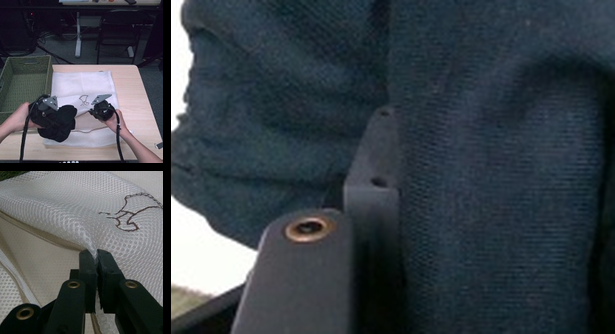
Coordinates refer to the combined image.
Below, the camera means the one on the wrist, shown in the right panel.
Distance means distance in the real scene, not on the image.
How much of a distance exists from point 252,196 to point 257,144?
0.015 meters

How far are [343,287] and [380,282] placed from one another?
2.1 centimetres

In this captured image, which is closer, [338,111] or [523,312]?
[523,312]

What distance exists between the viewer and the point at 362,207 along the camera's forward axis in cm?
8.5

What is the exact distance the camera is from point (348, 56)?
0.382ft

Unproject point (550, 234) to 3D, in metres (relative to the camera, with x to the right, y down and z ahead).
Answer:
(0.022, 0.009, 0.073)

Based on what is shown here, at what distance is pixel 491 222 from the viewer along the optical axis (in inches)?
2.92

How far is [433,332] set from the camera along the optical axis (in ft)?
0.250

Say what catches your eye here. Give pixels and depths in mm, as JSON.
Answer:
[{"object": "bunched dark garment", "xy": [500, 97], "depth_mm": 72}]

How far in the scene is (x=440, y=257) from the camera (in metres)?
0.075

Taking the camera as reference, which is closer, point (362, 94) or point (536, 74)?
point (536, 74)

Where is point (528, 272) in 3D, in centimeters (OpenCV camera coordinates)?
(1.9, 1.5, 7.4)

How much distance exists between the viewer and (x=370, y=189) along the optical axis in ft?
0.276

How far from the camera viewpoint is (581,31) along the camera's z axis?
2.75 inches

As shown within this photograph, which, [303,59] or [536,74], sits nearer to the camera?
[536,74]

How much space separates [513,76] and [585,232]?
0.024 meters

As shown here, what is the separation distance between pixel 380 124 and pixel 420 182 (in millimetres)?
33

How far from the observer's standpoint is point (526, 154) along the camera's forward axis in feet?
0.240
